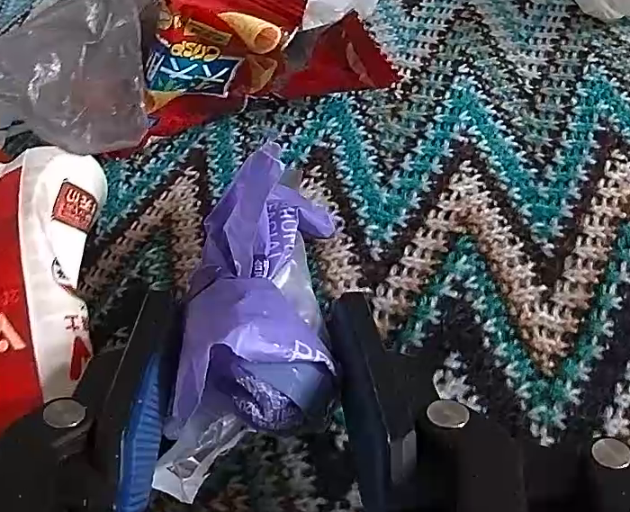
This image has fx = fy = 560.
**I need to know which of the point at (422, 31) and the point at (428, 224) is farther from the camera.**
The point at (422, 31).

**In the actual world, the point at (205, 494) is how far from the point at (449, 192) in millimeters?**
96 millimeters.

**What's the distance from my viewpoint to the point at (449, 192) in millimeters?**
145 millimeters.

